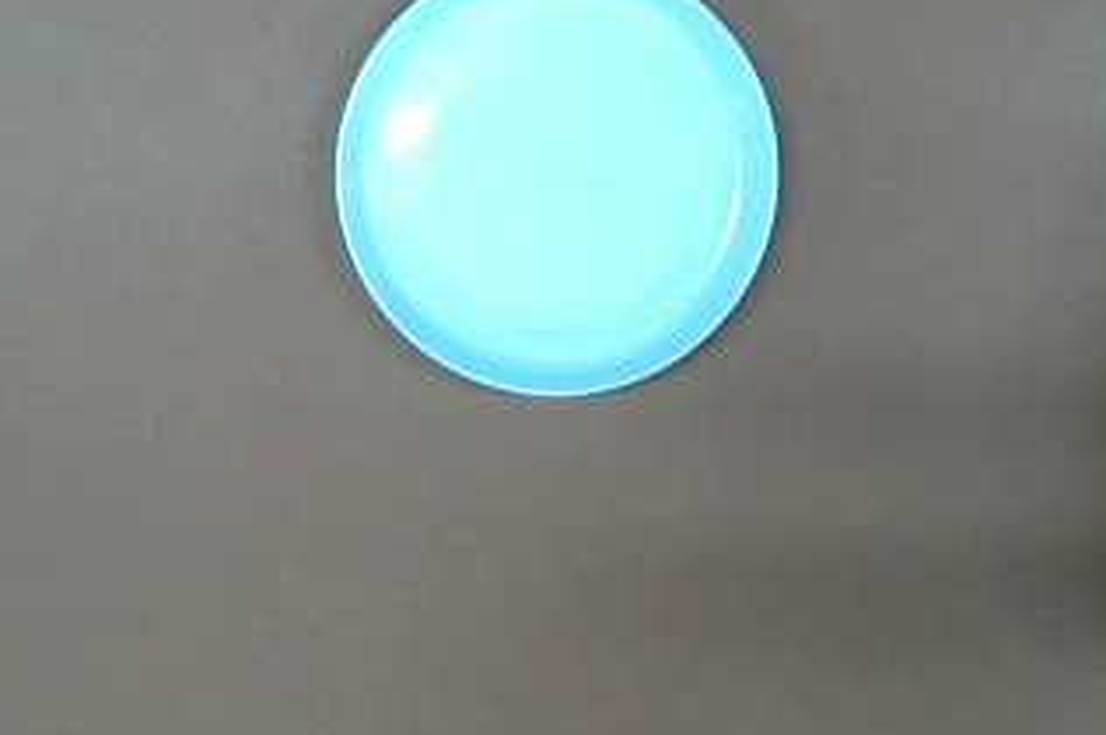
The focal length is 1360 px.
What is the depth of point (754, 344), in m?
0.594
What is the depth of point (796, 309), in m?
0.592
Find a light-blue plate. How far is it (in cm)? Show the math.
Position in the image: (558, 155)
Edge pixels: (337, 173), (778, 173)
Span in pixels = 778 - 337 = 441 px
Real span: about 18.6 cm
Distance from the camera = focal length * real span / span in pixels = 1360 * 18.6 / 441 = 57.4 cm
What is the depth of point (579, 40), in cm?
57.4
